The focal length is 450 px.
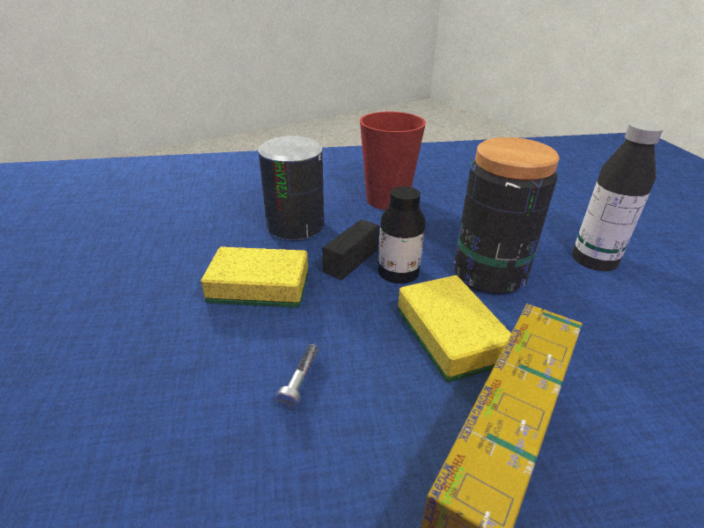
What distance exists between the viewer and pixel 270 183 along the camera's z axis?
51.9 centimetres

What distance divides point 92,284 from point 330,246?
25.7 centimetres

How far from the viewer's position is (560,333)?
0.305 m

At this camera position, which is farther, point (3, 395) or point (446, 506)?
point (3, 395)

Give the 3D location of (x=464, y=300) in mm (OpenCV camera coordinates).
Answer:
(105, 34, 422)

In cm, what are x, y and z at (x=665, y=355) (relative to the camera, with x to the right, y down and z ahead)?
(28.4, 8.3, 40.9)

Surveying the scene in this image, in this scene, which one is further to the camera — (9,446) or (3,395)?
(3,395)

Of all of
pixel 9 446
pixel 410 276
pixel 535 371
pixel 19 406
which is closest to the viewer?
pixel 535 371

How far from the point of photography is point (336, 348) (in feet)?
1.346

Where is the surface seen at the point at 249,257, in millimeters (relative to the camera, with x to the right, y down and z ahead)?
(-108, -7, 477)

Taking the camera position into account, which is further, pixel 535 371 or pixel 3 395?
pixel 3 395

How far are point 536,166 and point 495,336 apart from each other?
0.153 m

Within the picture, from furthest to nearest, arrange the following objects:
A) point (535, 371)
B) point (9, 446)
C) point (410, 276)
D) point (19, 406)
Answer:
point (410, 276), point (19, 406), point (9, 446), point (535, 371)

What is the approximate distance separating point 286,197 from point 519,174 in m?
0.255

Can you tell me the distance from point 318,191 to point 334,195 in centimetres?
12.9

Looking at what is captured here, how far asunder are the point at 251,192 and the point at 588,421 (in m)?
0.515

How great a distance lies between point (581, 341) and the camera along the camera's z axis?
42.3 centimetres

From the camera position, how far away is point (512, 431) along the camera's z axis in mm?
243

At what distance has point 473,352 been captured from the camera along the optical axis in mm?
369

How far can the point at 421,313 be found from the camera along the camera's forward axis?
40.6 cm

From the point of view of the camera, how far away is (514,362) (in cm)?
28.4

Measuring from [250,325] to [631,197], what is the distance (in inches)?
15.95

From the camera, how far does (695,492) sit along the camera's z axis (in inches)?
12.01
